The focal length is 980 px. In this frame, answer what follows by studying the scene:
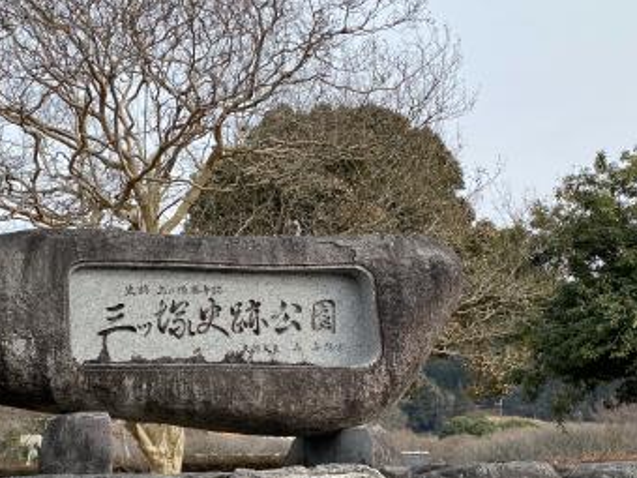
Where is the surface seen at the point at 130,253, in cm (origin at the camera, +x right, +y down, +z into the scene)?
(-91, 7, 473)

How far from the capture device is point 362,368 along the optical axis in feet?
16.1

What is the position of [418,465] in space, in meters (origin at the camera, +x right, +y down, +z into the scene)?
(0.46, 1.04, 4.50)

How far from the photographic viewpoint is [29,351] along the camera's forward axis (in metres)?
4.43

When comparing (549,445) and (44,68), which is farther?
(549,445)

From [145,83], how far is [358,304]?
24.5ft

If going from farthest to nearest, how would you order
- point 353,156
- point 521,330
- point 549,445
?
point 549,445
point 521,330
point 353,156

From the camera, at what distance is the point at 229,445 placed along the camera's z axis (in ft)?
84.7

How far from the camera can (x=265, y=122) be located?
44.5 feet

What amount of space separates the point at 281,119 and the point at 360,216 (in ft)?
5.88

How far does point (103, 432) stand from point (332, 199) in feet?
32.7

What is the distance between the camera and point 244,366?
4.75 m

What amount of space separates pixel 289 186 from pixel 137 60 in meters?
3.01

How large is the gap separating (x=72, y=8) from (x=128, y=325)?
23.8 ft

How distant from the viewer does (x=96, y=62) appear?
11355mm

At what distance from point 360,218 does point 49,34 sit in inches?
199

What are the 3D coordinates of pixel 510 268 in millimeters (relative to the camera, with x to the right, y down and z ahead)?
(2980, 491, 15803)

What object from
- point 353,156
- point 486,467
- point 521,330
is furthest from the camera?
point 521,330

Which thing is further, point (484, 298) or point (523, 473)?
point (484, 298)

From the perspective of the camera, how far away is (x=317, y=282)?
16.5 feet

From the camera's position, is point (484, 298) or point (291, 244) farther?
point (484, 298)

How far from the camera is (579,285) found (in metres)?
15.4

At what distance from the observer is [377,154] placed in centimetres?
1386
